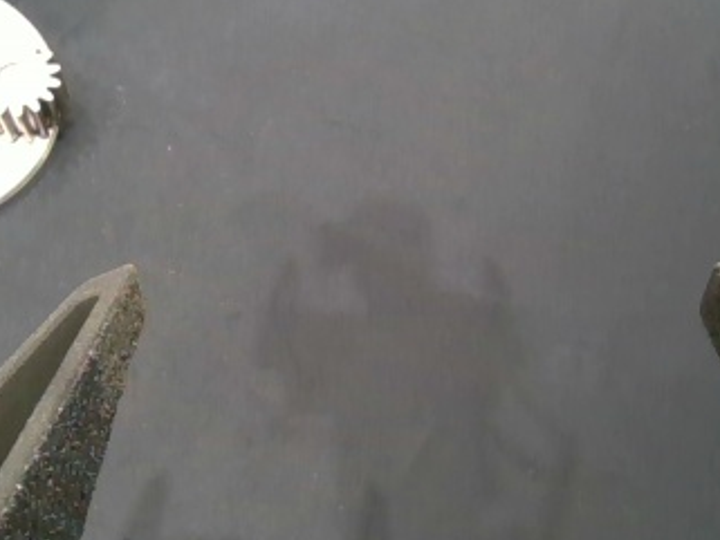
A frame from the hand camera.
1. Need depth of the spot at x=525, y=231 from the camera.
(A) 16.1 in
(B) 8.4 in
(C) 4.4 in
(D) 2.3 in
A
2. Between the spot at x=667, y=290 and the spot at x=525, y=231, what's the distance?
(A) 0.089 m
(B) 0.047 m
A
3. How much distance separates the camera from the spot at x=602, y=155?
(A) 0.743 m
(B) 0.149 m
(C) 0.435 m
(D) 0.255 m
C
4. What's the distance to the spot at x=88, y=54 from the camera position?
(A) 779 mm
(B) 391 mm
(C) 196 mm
B
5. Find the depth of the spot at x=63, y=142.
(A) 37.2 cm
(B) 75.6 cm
A
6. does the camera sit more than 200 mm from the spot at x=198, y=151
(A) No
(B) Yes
B
